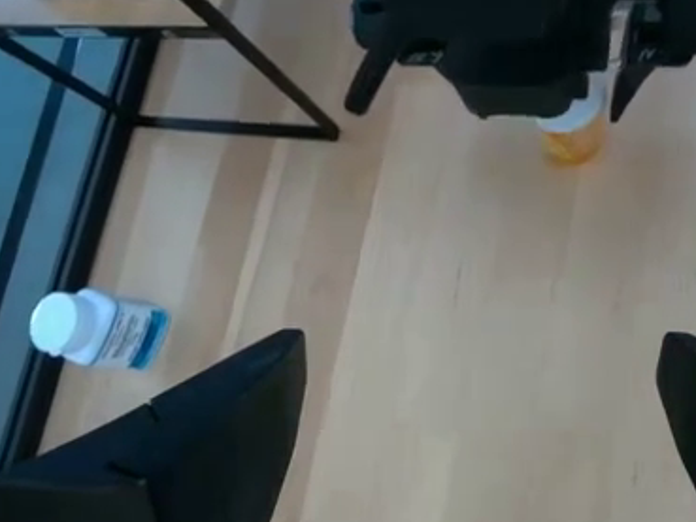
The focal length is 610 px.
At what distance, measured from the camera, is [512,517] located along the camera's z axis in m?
0.354

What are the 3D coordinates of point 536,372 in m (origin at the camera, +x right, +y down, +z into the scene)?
(0.117, 0.069, 0.367)

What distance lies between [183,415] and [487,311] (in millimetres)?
331

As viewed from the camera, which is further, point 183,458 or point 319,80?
point 319,80

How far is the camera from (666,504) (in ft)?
1.049

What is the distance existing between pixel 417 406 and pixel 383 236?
0.393 ft

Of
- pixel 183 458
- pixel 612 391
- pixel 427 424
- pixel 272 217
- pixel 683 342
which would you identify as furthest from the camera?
pixel 272 217

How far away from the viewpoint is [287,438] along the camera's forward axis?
0.099 meters

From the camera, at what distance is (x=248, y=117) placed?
50.9 centimetres

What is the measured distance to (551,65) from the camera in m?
0.226

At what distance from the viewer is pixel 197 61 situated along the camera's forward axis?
545 millimetres

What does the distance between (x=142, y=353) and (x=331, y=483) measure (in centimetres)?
17.6

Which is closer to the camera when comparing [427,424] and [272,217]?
[427,424]

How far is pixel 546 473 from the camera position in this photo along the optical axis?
1.153 feet

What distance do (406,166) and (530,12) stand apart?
0.852 ft

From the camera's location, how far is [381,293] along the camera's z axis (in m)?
0.424

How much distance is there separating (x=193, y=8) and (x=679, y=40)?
0.782ft

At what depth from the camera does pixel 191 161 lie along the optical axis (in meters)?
0.523

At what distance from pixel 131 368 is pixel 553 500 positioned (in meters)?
0.318

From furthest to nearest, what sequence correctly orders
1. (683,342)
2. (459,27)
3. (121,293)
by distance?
(121,293) → (459,27) → (683,342)

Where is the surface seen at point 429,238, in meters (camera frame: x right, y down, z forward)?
(0.057, -0.016, 0.417)

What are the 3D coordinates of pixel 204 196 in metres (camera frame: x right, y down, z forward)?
(-0.113, -0.052, 0.508)

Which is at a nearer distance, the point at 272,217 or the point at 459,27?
the point at 459,27
